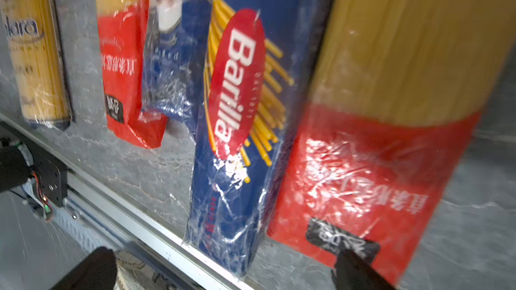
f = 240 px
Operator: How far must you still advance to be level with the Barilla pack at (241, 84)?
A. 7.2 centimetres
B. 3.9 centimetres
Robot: A
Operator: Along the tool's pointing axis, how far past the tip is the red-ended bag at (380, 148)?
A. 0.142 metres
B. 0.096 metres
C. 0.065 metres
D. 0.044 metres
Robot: D
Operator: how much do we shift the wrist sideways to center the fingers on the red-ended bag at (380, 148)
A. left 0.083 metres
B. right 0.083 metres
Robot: B
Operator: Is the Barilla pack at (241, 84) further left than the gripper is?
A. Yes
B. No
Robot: B
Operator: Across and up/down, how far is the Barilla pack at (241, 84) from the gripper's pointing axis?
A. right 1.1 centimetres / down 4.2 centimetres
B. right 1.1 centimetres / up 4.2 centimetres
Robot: B
